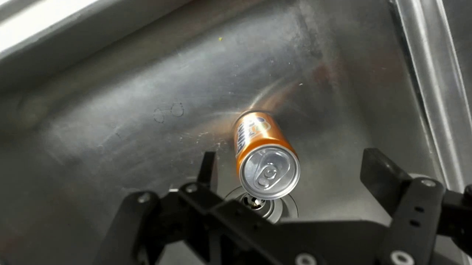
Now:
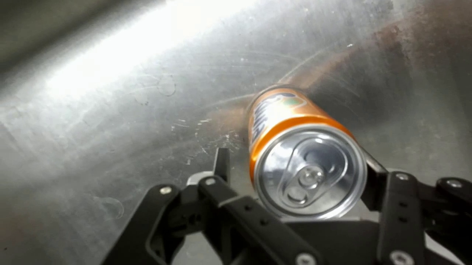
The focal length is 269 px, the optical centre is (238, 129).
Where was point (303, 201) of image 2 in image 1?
[266, 185]
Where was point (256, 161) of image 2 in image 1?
[240, 164]
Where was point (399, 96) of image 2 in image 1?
[333, 117]
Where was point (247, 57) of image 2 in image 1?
[233, 91]
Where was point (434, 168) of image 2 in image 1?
[355, 163]
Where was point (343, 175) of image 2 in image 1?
[287, 171]
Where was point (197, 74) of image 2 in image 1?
[198, 102]
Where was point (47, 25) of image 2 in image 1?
[94, 69]
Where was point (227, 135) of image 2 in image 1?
[219, 143]
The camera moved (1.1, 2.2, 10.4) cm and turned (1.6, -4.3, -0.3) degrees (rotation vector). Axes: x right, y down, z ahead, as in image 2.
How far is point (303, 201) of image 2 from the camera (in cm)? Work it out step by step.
Same point in image 1: (266, 185)
Lens distortion: small
Corrected for the turn = (266, 185) rotated by (-1.6, 4.3, 0.3) degrees = (287, 194)
Parallax in x = 287 - 303 = -16 px
Pixels from centre = 287 - 238 = 49 px
Depth = (focal length × move right - pixels from centre × move ahead) / parallax = (269 × 1.1 - 49 × 10.4) / (-16) = (295.9 - 509.6) / (-16) = -213.7 / (-16) = 13.4 cm
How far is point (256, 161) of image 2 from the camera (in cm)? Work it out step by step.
Same point in image 1: (240, 164)
Lens distortion: small
Corrected for the turn = (240, 164) rotated by (-1.6, 4.3, 0.3) degrees = (260, 172)
Parallax in y = 172 - 161 = 11 px
Pixels from centre = 172 - 129 = 43 px
Depth = (focal length × move down - pixels from centre × move ahead) / parallax = (269 × 2.2 - 43 × 10.4) / 11 = (591.8 - 447.2) / 11 = 144.6 / 11 = 13.1 cm
